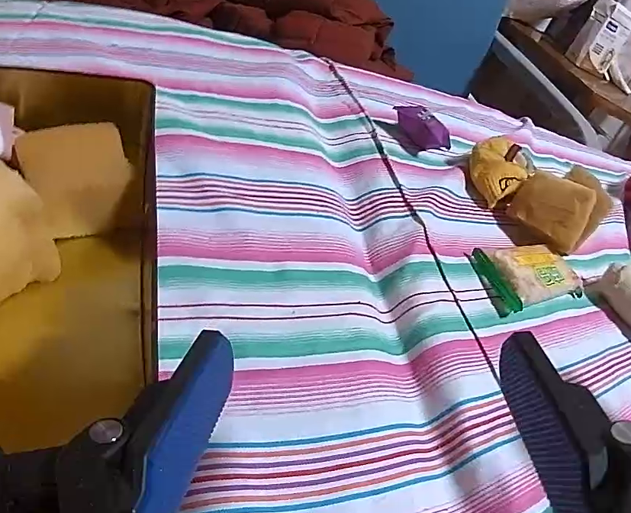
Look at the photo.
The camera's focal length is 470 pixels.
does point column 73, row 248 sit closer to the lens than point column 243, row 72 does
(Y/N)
Y
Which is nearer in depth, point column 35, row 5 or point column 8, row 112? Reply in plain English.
I'd say point column 8, row 112.
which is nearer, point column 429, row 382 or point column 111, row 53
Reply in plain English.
The nearer one is point column 429, row 382.
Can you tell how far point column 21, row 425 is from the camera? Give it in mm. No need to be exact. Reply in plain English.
It's roughly 162 mm from the lens.
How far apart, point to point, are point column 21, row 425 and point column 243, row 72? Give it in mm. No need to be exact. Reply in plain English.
About 353 mm, straight-line.
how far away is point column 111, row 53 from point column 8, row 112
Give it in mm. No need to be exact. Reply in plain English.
They're about 162 mm apart.
